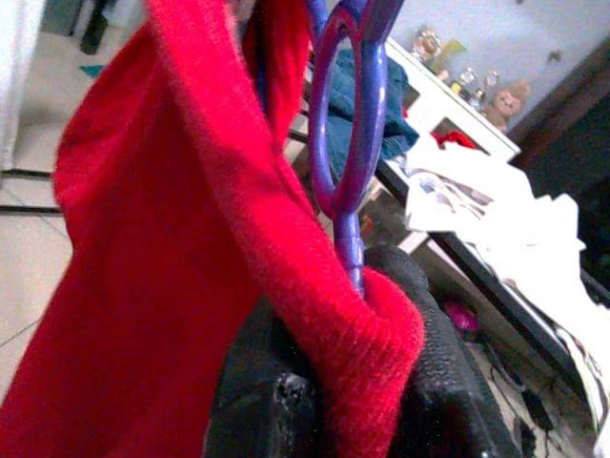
| the red shirt @ <362, 323> distance from the spot at <508, 255> | 21.5 inches |
| distance from camera to the red shirt @ <362, 323> | 2.2 inches |
| range to the spot at <508, 255> | 20.7 inches |
| the spot at <377, 50> depth (from camera) | 2.4 inches |
| the spot at <554, 253> z-depth | 22.9 inches |
| the spot at <482, 216> → the spot at <459, 147> length | 7.3 inches |
| the spot at <549, 260> distance from lens | 22.7 inches |
